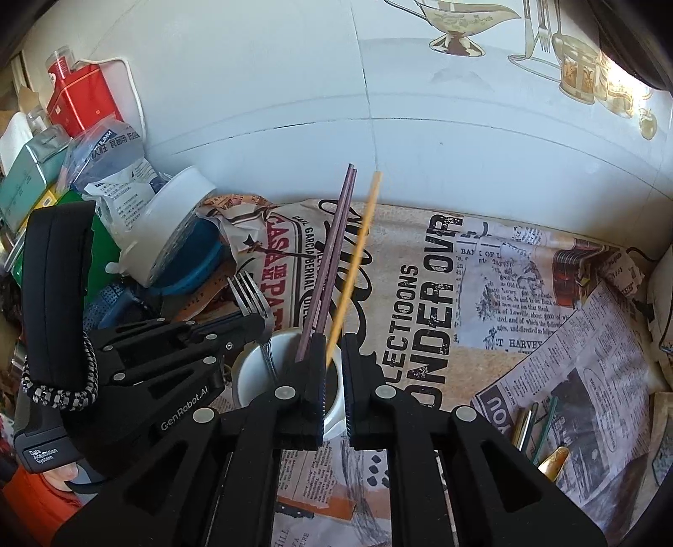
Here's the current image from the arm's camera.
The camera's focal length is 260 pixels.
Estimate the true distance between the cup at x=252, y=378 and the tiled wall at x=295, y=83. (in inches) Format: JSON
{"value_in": 12.0}
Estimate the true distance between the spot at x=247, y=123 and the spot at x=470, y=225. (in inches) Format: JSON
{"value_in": 12.4}
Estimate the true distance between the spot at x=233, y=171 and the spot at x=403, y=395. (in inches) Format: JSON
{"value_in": 15.5}
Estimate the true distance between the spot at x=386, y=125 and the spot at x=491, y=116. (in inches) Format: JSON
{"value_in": 4.8}
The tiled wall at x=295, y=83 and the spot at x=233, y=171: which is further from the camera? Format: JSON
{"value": "spot at x=233, y=171"}
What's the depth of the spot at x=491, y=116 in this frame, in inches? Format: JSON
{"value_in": 7.7}
